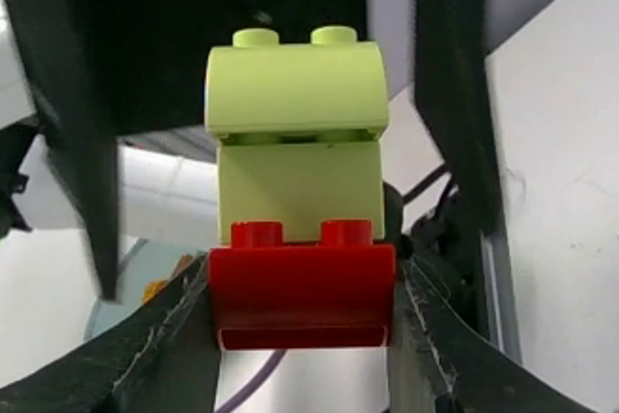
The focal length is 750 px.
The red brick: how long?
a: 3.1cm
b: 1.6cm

a

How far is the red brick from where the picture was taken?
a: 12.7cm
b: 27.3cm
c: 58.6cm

a

